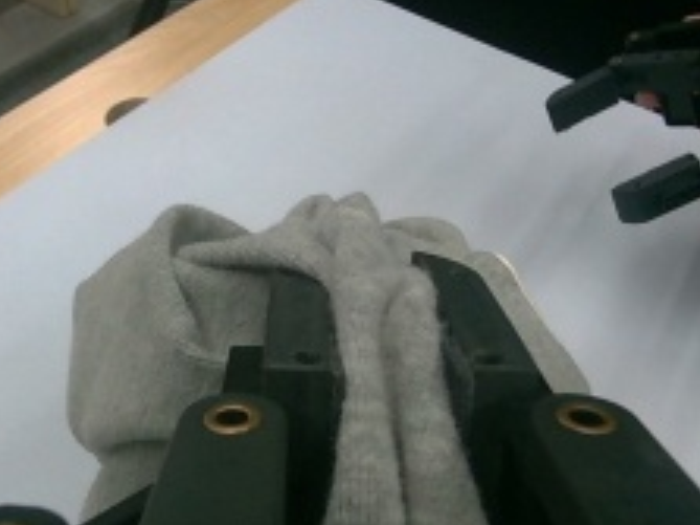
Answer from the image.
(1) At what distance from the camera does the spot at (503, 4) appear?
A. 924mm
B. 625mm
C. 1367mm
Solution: C.
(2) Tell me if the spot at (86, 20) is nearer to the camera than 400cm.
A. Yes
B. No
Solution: A.
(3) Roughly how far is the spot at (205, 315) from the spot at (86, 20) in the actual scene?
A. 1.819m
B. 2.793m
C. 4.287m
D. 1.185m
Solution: A.
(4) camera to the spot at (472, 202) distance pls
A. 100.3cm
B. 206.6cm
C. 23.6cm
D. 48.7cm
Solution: D.
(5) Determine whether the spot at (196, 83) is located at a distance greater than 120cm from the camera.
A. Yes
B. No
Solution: B.
